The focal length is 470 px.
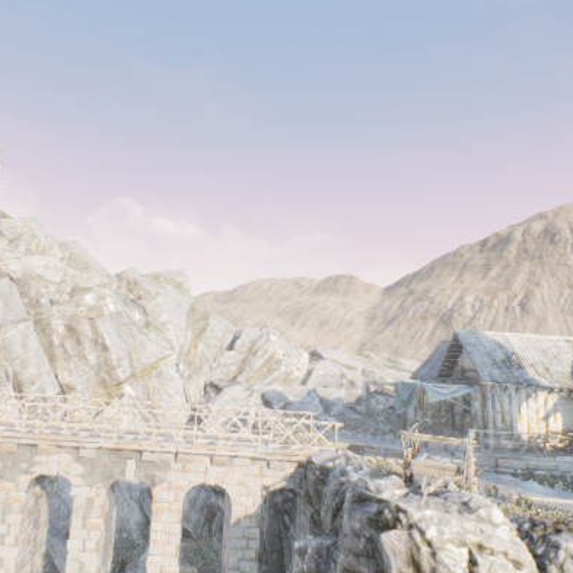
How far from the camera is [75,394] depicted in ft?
101

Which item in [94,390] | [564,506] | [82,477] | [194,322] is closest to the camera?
[564,506]

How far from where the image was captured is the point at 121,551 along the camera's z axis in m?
25.4

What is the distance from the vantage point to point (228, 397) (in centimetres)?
3579

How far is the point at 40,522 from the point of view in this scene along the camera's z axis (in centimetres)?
1847

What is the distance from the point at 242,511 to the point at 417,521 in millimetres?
9088

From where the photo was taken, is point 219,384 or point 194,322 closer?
point 219,384

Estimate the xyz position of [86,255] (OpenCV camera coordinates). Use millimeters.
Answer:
(-18595, -2782, 40750)

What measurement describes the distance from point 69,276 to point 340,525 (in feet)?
96.3

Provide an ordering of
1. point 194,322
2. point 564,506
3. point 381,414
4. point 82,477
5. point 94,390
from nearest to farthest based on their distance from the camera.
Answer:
point 564,506
point 82,477
point 94,390
point 381,414
point 194,322

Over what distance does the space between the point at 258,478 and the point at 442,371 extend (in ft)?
57.5

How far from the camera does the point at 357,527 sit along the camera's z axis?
39.6 ft

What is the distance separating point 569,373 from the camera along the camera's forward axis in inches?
1151

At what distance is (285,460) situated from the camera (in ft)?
60.2

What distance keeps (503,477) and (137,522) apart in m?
20.7

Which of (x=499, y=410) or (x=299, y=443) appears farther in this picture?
(x=499, y=410)

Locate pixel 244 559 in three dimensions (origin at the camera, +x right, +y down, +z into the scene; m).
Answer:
(-1.71, 10.27, 17.57)

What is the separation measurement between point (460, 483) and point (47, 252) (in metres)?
32.6

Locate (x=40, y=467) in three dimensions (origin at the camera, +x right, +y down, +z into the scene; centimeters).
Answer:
(-947, 695, 1664)

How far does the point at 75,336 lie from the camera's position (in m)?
32.7

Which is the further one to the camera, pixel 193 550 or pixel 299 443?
pixel 193 550

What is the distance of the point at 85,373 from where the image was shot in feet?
105

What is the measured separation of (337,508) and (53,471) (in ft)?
34.7
